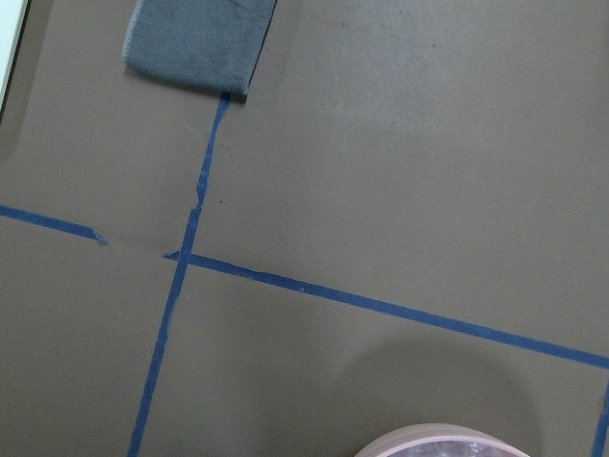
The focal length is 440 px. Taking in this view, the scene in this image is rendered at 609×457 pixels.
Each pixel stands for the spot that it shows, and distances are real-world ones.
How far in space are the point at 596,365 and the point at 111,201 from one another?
1.525 feet

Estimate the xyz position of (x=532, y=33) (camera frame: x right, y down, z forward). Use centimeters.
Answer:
(20.8, -17.9, 40.5)

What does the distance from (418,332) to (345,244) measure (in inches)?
4.04

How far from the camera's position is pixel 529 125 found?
1.321 ft

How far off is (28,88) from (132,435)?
34.1 centimetres

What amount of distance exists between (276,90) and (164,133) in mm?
112

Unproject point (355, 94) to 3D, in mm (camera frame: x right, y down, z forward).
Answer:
(47, -123, 410)

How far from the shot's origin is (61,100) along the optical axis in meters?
0.420

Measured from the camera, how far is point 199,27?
15.94 inches

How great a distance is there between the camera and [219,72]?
15.77 inches

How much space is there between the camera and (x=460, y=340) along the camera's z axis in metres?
0.400

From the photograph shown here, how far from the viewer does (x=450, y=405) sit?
0.398 m

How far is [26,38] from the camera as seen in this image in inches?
16.67

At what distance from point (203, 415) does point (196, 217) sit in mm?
181

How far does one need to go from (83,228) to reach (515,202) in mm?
398

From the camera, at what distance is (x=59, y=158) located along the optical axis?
41.9cm

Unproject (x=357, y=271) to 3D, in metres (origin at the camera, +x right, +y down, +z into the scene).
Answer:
(0.048, 0.039, 0.405)

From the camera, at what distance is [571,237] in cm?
39.9
